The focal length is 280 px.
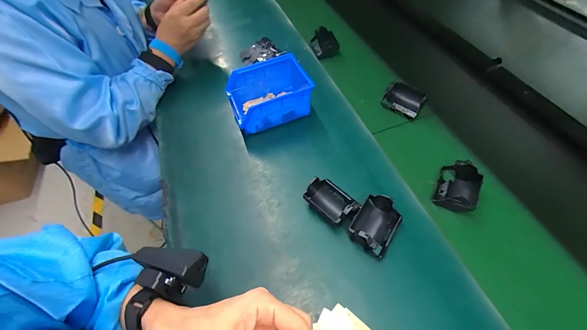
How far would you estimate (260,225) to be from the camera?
0.401 metres

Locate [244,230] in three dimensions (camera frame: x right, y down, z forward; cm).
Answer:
(-7.1, 9.5, 40.3)

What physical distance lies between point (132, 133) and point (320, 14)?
0.742 m

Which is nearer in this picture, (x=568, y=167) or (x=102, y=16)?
(x=568, y=167)

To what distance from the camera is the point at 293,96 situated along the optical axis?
46.2 cm

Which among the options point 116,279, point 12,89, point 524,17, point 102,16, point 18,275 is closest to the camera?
point 18,275

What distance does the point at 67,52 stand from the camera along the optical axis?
461mm

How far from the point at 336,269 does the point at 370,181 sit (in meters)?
0.147

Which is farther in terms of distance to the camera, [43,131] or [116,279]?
[43,131]

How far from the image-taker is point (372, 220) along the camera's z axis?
379 millimetres

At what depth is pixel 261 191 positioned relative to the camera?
0.431m

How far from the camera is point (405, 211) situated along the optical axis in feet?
1.296

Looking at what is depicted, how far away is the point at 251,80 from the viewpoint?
51.9cm

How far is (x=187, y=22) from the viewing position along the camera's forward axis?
0.540 m

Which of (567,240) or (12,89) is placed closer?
(12,89)

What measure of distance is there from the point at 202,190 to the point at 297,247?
0.620ft

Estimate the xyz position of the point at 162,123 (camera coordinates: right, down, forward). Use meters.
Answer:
(-0.256, -0.082, 0.543)

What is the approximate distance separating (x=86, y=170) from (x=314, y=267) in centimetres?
60.8

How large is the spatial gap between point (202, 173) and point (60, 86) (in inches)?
10.27

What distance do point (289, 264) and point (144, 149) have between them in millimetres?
467

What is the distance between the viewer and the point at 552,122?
525 millimetres

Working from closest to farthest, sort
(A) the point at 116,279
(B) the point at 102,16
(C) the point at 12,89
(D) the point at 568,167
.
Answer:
(A) the point at 116,279, (C) the point at 12,89, (D) the point at 568,167, (B) the point at 102,16

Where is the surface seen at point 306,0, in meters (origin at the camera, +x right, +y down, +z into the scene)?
(0.040, -0.525, 0.888)
